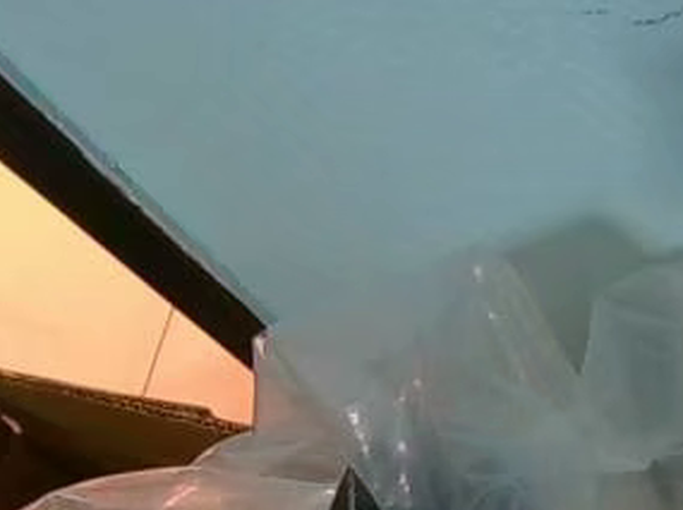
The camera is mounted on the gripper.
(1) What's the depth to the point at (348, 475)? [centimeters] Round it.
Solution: 9 cm.
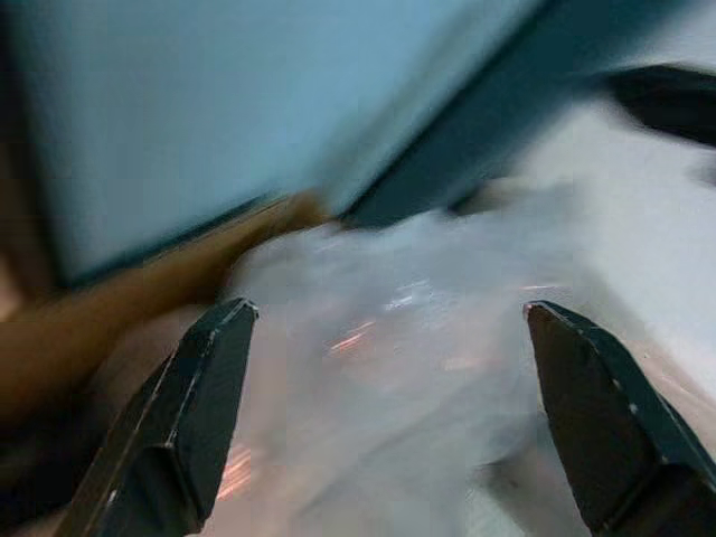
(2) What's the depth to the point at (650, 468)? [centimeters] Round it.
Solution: 7 cm.
